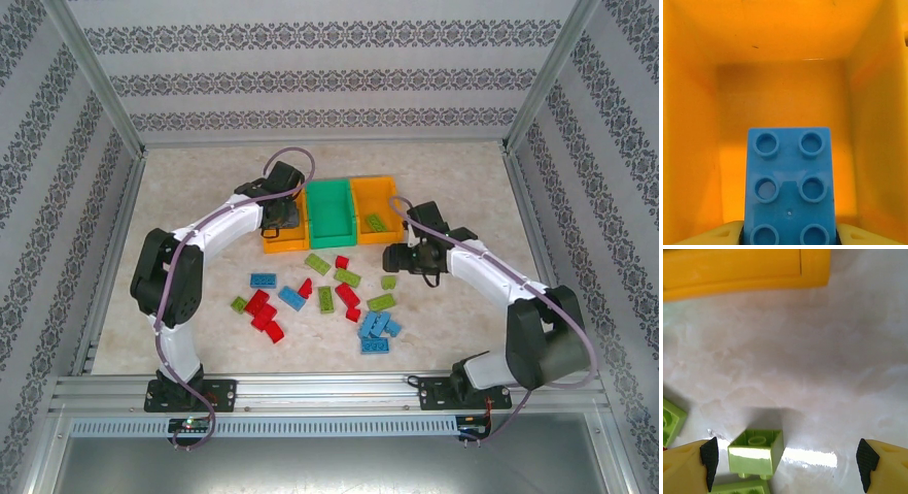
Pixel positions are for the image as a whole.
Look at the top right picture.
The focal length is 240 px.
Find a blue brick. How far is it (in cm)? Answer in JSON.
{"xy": [790, 207], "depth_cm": 8.1}
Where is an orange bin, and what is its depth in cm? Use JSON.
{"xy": [677, 152], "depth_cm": 11.0}
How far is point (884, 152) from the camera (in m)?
0.128
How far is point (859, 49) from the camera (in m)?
0.147
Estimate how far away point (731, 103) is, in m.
0.174
